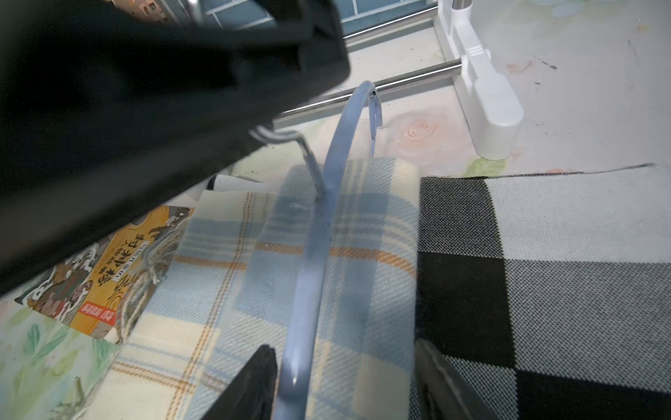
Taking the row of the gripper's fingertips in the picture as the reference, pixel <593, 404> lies below it.
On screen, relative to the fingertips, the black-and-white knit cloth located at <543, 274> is higher.
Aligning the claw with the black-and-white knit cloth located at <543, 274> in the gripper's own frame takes 155 millimetres right and 29 millimetres down.
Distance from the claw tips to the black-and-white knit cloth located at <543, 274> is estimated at 178 millimetres.
